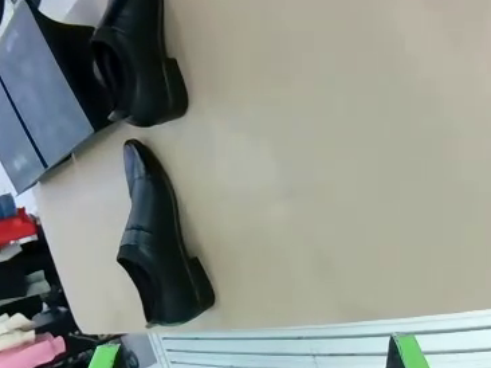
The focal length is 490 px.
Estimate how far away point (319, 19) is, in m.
0.447
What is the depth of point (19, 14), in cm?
67.4
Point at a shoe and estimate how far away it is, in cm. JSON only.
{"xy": [173, 284], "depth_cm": 64.3}
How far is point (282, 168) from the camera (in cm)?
53.2
